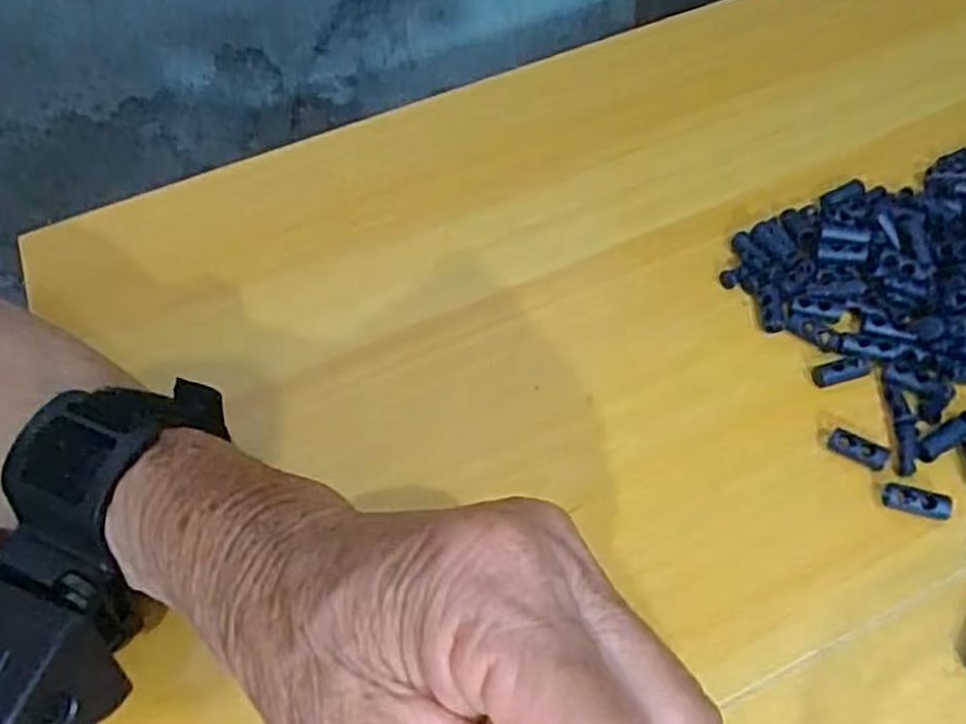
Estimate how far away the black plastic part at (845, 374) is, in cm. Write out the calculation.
Endpoints: (811, 379), (871, 362)
Physical span: about 2.2 cm
Span in pixels = sqrt((871 - 811)^2 + (379 - 362)^2) = 62 px
Focal length: about 770 px
Depth = focal length * physical span / span in pixels = 770 * 2.2 / 62 = 27.3 cm
